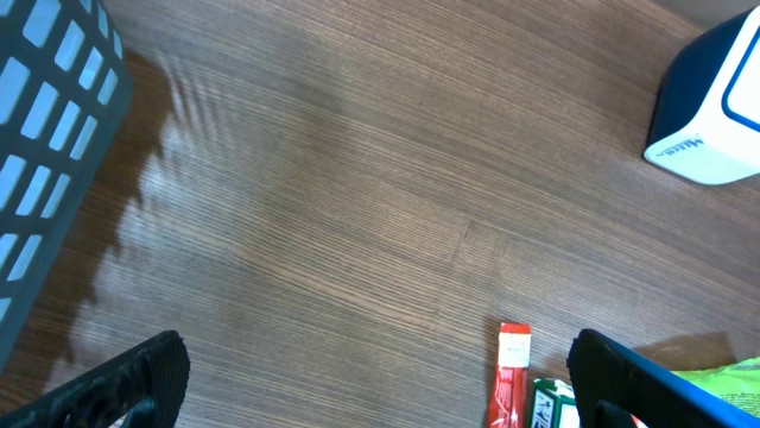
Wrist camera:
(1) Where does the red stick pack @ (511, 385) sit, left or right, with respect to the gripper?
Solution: I'm going with right.
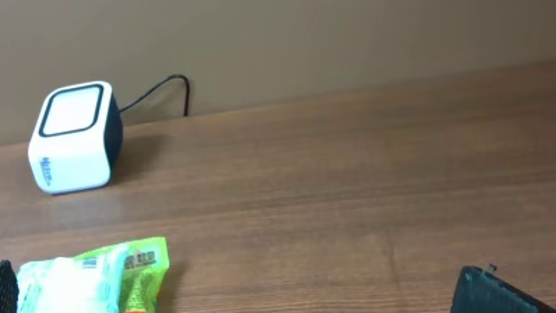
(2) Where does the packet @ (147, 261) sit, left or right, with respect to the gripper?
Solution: I'm going with left.
